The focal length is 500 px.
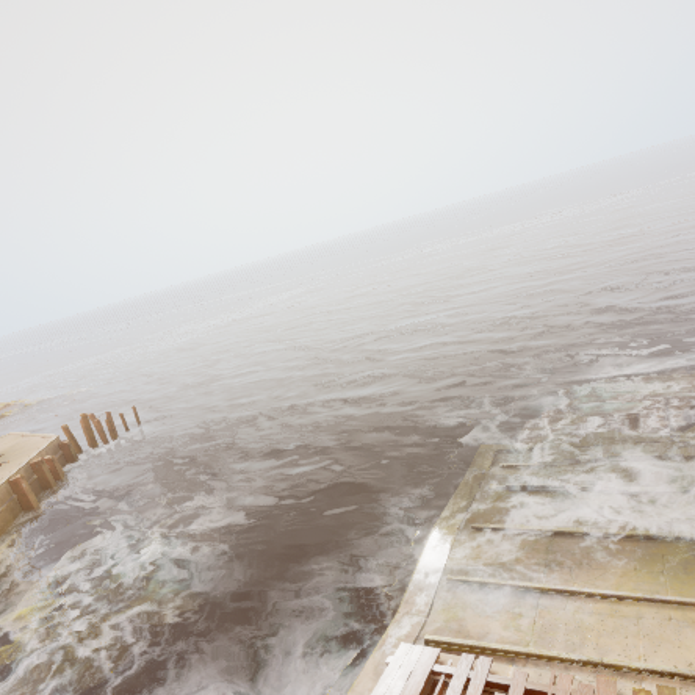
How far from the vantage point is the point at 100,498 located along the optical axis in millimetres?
20503

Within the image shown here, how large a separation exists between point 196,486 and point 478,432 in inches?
427

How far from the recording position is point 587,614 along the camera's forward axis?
7274 millimetres

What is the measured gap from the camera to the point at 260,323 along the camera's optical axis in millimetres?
62665

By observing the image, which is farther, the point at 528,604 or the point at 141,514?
the point at 141,514

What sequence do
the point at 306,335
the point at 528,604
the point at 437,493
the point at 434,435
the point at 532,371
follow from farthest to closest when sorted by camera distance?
1. the point at 306,335
2. the point at 532,371
3. the point at 434,435
4. the point at 437,493
5. the point at 528,604

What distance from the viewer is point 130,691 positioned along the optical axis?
30.1ft

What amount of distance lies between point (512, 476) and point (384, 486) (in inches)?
169

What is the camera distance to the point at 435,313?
38.2 m

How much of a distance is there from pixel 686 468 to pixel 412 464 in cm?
758

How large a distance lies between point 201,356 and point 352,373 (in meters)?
26.6

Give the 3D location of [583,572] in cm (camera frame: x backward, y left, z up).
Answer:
(-823, -407, -390)

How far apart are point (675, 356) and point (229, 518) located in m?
16.9

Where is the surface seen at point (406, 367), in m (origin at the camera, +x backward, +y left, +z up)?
(-26.76, -3.14, -1.18)

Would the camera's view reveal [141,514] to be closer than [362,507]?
No

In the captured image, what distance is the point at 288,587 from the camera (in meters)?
11.3

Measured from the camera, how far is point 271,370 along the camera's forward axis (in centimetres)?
3522

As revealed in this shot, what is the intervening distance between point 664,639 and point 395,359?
74.5ft

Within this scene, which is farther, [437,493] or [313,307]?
[313,307]

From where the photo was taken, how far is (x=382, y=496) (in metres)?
14.4

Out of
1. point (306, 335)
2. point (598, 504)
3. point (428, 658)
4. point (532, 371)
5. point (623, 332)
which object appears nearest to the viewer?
point (428, 658)

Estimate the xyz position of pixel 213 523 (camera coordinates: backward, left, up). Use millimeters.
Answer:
(-15582, 4290, -5700)

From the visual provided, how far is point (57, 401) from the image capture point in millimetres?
45082
